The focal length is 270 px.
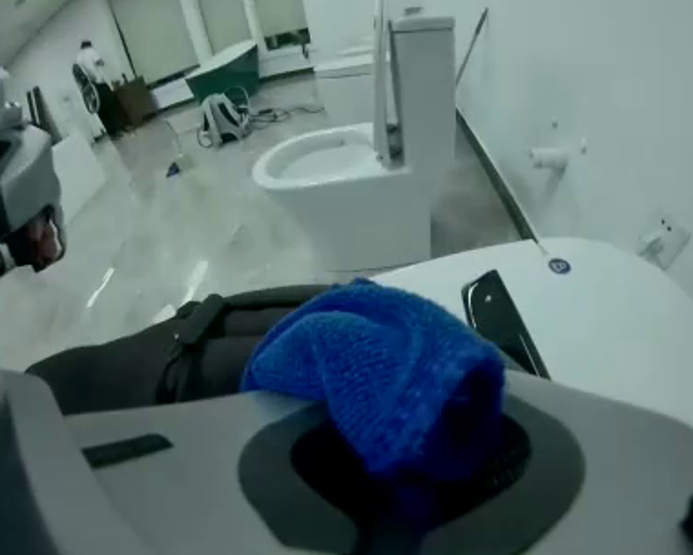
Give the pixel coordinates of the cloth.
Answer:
(376, 369)

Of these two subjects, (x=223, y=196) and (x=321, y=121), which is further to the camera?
(x=321, y=121)

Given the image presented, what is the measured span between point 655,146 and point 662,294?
0.313 metres

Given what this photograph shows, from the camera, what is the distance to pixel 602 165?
1.233 ft

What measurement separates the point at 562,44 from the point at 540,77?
5.50 inches

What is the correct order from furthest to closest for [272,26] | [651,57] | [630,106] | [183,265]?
[272,26] > [183,265] > [630,106] > [651,57]

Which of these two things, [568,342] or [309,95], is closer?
[568,342]

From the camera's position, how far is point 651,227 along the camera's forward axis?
0.282 m

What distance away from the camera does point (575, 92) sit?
392 mm

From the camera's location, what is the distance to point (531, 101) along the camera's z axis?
0.598 meters

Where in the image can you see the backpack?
(139, 353)

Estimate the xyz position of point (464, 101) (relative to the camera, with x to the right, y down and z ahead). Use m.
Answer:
(0.671, -1.045, 1.320)

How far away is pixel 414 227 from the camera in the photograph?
31.13 inches

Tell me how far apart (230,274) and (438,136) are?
973 mm

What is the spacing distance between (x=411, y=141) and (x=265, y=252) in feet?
2.715

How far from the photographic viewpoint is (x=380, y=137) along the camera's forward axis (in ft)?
1.837

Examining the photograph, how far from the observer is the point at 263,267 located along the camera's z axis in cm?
114.1

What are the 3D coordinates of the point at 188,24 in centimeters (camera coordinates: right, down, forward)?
(-262.5, -350.6, 295.0)

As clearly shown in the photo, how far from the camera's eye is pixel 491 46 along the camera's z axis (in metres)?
0.765
